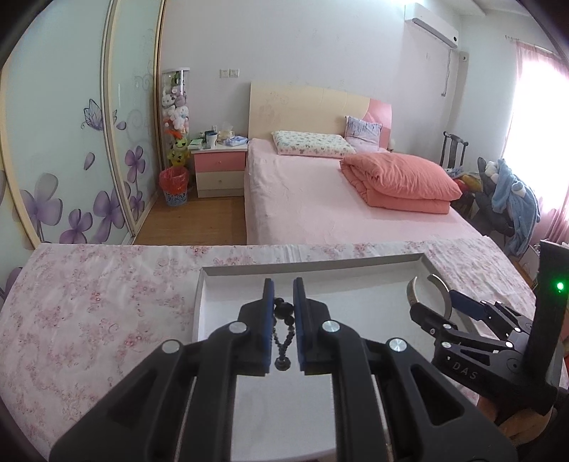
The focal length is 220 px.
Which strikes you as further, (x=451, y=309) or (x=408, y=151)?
(x=408, y=151)

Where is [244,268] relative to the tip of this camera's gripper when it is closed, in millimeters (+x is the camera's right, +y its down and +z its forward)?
(-46, 8, 119)

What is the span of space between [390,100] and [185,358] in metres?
2.646

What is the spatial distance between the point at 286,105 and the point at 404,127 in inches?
57.37

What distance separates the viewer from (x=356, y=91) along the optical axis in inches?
70.73

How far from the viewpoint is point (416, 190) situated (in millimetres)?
1021

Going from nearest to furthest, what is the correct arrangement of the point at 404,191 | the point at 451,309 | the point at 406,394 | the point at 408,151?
the point at 406,394 < the point at 451,309 < the point at 404,191 < the point at 408,151

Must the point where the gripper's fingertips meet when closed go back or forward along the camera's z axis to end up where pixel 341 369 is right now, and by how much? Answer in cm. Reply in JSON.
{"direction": "back", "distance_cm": 7.6}

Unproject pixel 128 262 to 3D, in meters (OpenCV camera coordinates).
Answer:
(-0.231, 0.046, 0.264)

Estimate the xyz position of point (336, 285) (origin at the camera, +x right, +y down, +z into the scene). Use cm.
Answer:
(6.9, 7.0, 27.2)

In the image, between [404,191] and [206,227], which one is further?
[206,227]

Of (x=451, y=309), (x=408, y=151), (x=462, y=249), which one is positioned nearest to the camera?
(x=451, y=309)

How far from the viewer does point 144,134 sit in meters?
1.397

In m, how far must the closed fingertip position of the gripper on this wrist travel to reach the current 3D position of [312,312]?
0.044

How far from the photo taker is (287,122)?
184.0cm

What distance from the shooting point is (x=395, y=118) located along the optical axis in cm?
201.4

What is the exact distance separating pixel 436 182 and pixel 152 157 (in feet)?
7.224

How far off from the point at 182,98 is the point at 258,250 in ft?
5.880

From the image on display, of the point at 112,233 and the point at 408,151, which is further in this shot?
the point at 408,151

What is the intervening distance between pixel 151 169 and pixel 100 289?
1821mm

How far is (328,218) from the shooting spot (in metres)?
0.985

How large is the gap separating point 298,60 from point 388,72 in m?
0.999

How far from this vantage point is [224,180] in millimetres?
1792

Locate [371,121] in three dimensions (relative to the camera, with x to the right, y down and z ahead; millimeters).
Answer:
(905, -1143, 1923)

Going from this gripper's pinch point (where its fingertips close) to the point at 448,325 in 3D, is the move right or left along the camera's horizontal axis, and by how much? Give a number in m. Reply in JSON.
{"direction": "right", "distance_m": 0.129}

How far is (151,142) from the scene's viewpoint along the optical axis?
157.2cm

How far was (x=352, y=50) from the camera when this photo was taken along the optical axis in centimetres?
151.7
